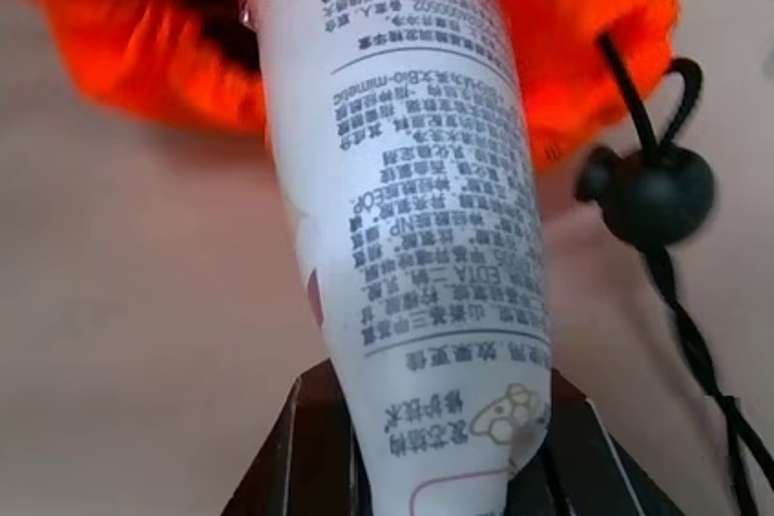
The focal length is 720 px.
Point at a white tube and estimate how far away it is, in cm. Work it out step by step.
Position in the image: (397, 123)
Edges: (318, 319), (541, 280)
Apparent size = √((541 − 318)² + (319 − 280)²) = 226 px
Physical size ≈ 2.2 cm
Depth = focal length × physical size ÷ apparent size = 720 × 2.2 ÷ 226 = 7.0 cm
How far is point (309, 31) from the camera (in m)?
0.083
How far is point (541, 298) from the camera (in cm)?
7.2
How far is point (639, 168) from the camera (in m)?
0.123
